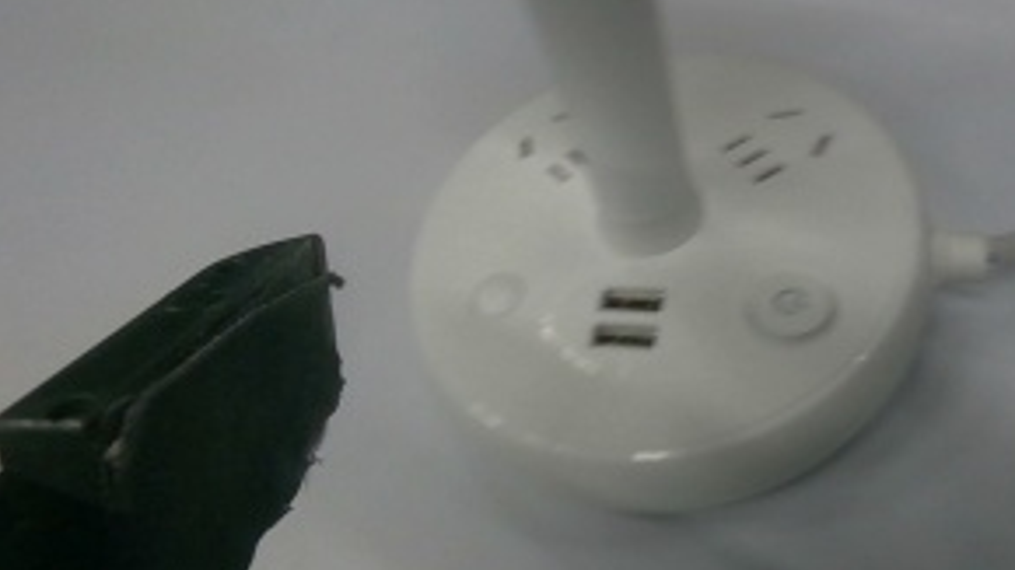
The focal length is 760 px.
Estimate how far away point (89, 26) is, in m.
0.35
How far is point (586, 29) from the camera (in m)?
0.12
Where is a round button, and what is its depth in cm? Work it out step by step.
Position in the image: (792, 302)
Edges: (750, 305), (834, 305)
Size in pixels = 834 - 750 = 84 px
True size: about 1.6 cm
Distance = focal length * true size / size in pixels = 760 * 1.6 / 84 = 14.5 cm
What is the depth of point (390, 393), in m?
0.19
